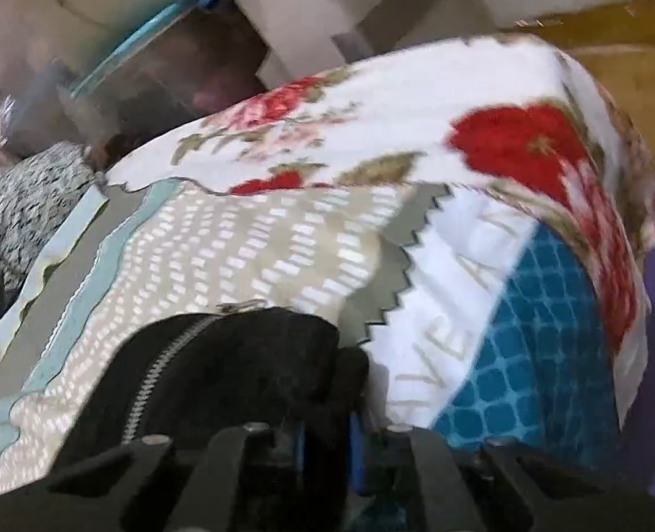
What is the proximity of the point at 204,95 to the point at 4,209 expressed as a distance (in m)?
0.43

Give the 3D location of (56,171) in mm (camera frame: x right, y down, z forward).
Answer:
(-470, -172, 689)

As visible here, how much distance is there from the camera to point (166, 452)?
0.255 ft

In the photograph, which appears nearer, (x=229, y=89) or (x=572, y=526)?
(x=572, y=526)

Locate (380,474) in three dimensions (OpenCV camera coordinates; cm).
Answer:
(1.1, 4.2, 8.6)

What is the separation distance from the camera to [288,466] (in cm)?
8.7

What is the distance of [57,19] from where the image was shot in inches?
22.47

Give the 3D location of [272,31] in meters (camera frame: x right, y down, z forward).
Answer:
(-0.060, -0.265, 0.467)

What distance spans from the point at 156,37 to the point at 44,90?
0.59 meters

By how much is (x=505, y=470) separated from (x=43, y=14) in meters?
0.84

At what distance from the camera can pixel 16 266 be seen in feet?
2.13

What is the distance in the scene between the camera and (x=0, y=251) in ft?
2.11

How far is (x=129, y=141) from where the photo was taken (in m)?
0.74

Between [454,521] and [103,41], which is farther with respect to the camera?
[103,41]

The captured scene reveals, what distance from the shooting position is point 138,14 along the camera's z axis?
20.23 inches

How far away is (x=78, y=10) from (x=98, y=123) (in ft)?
0.91

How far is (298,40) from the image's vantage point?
18.40 inches

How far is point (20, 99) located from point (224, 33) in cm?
95.4

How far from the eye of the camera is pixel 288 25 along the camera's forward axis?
452mm

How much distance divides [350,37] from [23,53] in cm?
91.7
